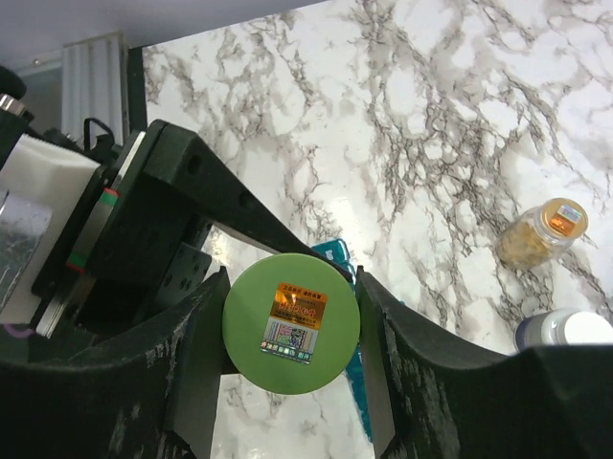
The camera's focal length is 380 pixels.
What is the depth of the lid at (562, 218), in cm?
31.2
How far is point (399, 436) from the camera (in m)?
0.081
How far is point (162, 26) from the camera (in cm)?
58.3
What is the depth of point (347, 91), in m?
0.507
